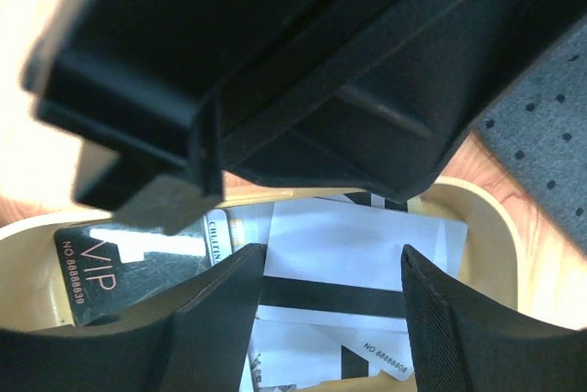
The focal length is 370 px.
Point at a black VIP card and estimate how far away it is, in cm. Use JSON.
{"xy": [124, 262], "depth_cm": 14.4}
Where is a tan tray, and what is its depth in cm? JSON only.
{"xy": [25, 305], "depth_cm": 13.7}
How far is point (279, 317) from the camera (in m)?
0.157
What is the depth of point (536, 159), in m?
0.166
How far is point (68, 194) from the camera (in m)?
0.146
